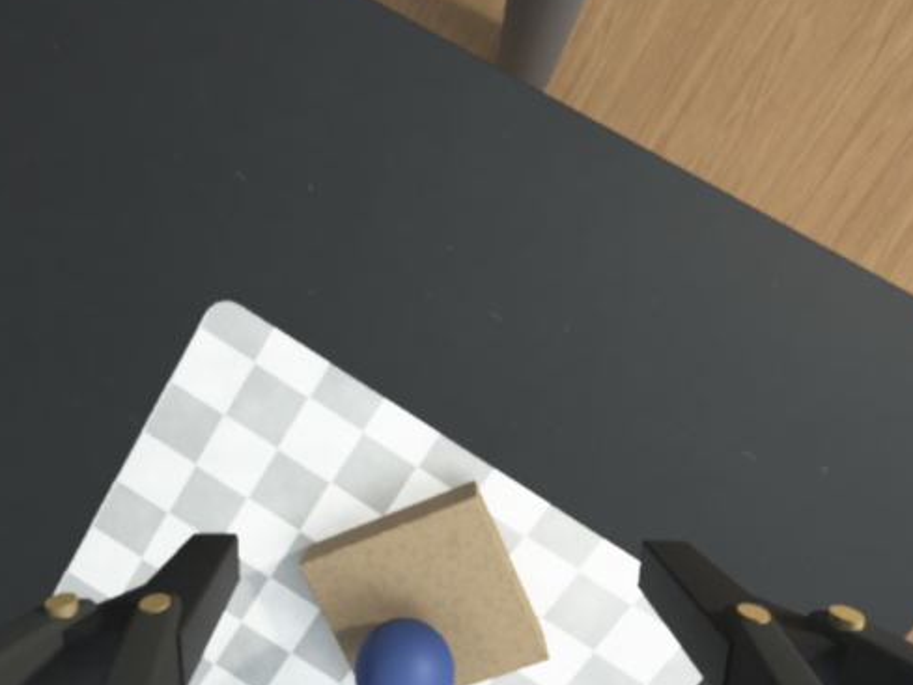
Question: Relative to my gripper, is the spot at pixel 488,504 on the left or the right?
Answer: Right

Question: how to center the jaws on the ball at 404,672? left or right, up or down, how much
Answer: Left by 0.6 centimeters and down by 14.8 centimeters

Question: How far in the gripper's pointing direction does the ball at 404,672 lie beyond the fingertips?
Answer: 14.9 centimeters

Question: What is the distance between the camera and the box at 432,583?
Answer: 35.0 centimeters

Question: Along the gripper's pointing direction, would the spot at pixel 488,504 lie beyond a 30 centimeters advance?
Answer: No

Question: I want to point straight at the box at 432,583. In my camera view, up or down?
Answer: Down

